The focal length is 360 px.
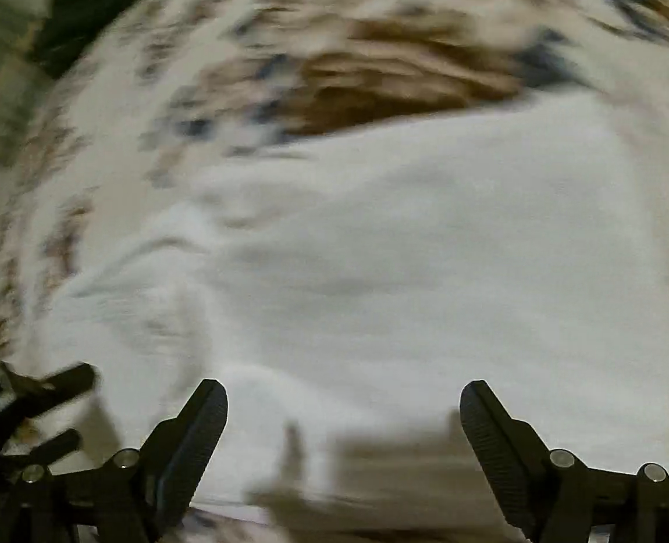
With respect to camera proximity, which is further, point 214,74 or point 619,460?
point 214,74

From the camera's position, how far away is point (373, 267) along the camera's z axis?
18.7 centimetres

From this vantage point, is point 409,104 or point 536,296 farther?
point 409,104

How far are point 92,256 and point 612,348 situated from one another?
1.555 feet

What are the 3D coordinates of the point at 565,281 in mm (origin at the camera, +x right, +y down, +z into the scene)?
(107, 3, 141)

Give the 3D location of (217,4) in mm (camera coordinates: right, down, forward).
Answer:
(-170, -388, 390)

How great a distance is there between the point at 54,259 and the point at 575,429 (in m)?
0.622

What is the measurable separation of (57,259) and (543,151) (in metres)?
0.585

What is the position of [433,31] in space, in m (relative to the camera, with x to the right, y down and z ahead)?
(0.067, -0.170, 0.203)

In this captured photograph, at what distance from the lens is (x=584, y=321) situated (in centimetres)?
13.5

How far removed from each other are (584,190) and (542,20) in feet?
0.438

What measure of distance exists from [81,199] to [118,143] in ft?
0.337

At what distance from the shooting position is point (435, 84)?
0.194 meters

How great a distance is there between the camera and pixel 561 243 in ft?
0.473

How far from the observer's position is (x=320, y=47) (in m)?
0.249

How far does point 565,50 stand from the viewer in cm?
15.7

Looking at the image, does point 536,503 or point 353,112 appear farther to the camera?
point 353,112

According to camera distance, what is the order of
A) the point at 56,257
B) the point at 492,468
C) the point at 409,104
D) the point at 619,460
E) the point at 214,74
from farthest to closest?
the point at 56,257 → the point at 214,74 → the point at 409,104 → the point at 619,460 → the point at 492,468

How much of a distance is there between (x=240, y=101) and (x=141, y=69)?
0.334m

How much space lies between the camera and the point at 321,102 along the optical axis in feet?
0.764

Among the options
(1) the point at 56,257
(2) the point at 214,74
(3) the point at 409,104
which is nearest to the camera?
(3) the point at 409,104

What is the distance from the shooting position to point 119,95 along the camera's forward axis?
0.458 meters

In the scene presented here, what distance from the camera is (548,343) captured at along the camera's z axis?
0.143 meters
